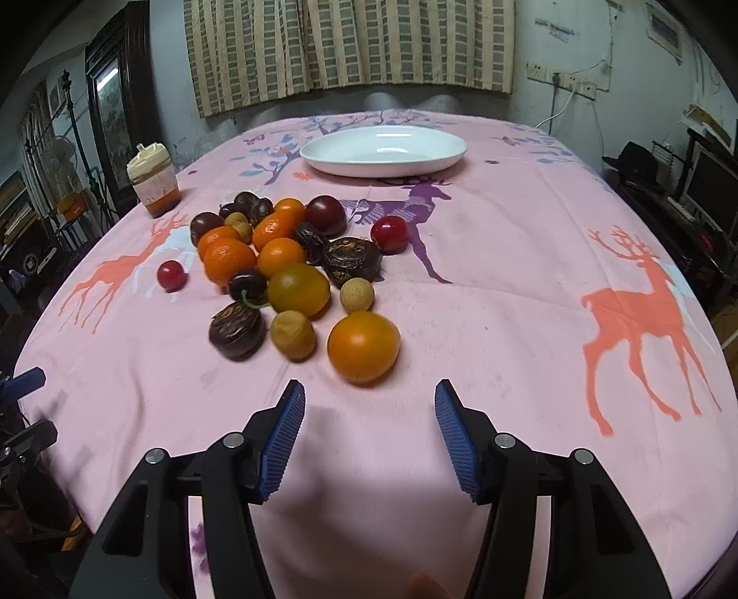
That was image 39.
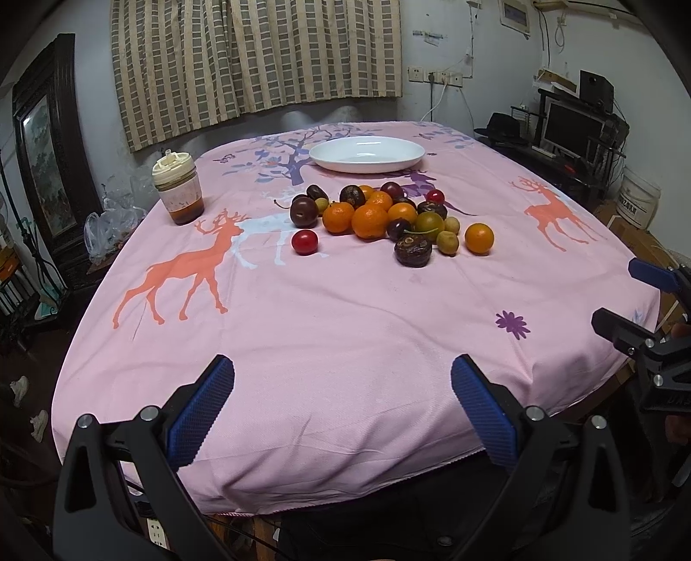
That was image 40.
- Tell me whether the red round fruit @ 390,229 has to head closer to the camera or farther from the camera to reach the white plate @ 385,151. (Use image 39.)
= farther
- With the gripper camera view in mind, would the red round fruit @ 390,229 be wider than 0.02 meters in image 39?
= Yes
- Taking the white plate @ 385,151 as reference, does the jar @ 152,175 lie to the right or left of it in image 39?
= left
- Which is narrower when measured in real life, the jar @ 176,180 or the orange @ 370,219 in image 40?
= orange
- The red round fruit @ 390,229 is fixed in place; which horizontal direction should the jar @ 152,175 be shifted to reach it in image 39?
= right
